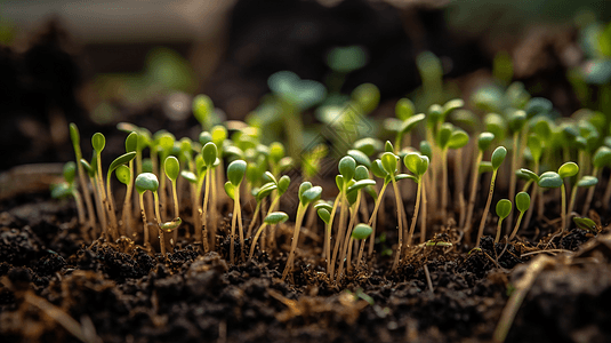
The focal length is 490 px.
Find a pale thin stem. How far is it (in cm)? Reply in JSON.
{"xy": [400, 225], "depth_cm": 16.9}
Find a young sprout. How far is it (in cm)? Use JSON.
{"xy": [516, 149], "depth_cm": 19.7}
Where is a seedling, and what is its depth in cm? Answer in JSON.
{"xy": [81, 174], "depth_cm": 18.4}
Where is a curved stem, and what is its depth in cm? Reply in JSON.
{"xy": [487, 208], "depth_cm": 16.7}
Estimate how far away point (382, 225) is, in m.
0.196
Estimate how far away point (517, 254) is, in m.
0.165
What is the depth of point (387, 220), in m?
0.201
